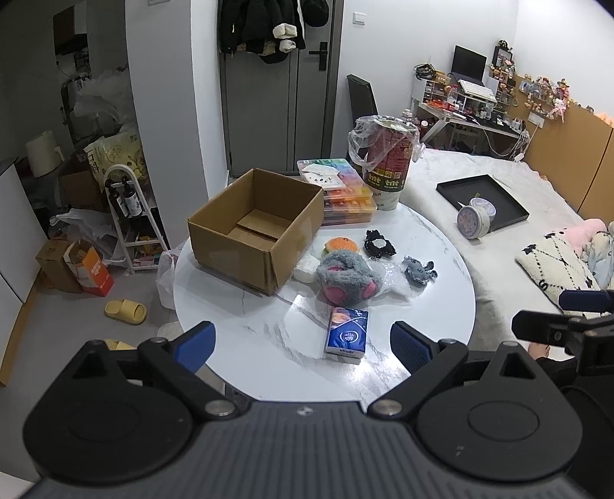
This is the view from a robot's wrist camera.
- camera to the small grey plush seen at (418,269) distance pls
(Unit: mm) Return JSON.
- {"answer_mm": 479}
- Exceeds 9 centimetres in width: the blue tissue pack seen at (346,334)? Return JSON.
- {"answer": false}
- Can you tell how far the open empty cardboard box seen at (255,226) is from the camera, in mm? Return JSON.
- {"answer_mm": 561}
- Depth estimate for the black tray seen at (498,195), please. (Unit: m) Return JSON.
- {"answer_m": 1.226}
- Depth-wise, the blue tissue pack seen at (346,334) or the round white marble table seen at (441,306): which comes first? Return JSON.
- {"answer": "blue tissue pack"}
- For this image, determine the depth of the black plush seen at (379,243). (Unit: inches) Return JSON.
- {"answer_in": 20.8}
